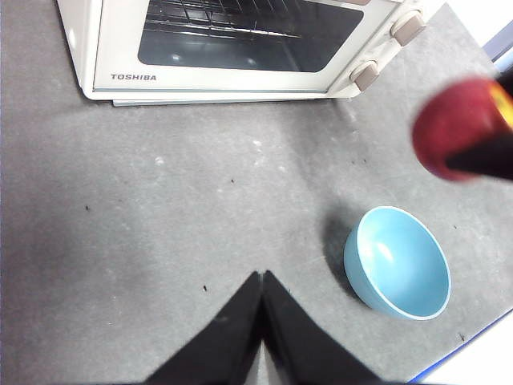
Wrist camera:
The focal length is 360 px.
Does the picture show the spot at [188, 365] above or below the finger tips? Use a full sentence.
The spot at [188, 365] appears below the finger tips in the picture.

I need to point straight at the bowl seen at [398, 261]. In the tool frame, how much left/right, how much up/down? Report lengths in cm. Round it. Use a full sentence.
The sideways and vertical offset from the gripper's axis to the bowl seen at [398, 261] is 16 cm right and 16 cm down.

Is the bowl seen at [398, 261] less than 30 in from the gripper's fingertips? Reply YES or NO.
YES

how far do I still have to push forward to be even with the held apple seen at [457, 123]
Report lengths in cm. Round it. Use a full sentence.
The held apple seen at [457, 123] lies ahead of the gripper tips, along the gripper axis, by 12 cm.

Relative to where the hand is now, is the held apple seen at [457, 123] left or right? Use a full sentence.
To grasp the held apple seen at [457, 123], the jaws have to slide right.

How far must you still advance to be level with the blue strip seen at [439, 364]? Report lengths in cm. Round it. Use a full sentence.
For the fingertips to be even with the blue strip seen at [439, 364], the arm must advance 21 cm.

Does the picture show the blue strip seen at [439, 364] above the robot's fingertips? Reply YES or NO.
NO.

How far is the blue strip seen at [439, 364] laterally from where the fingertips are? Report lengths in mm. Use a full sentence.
I need to move sideways to line up with the blue strip seen at [439, 364], and the move is 195 mm right.

